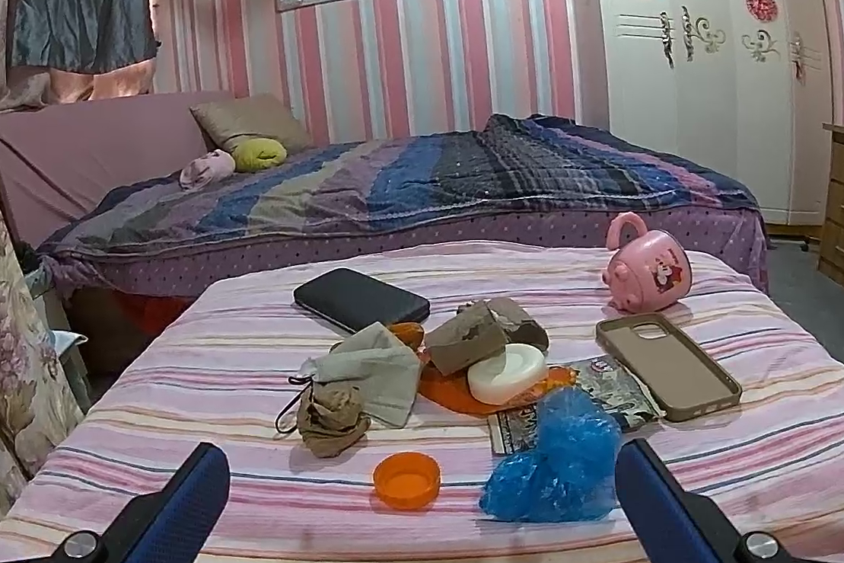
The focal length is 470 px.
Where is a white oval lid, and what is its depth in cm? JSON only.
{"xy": [507, 372], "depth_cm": 33.8}
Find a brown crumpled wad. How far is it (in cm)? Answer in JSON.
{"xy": [332, 417], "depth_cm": 30.2}
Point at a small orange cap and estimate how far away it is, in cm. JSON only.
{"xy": [407, 478], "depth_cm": 27.5}
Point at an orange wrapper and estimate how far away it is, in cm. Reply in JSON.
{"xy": [457, 393], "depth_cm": 35.6}
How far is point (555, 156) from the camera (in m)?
1.324
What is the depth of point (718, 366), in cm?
33.3
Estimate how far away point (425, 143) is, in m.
2.034
